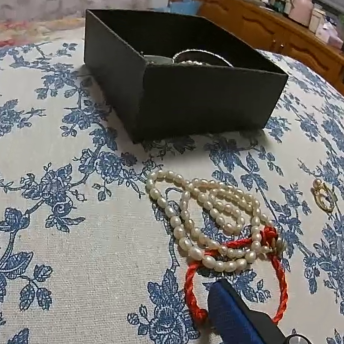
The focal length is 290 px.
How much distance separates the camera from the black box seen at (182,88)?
0.171 metres
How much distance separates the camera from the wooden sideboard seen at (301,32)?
1.272 metres
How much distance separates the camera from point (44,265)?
0.113 metres
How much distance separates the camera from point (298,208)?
0.188 metres
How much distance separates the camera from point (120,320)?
0.106 metres
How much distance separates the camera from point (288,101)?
0.316 metres
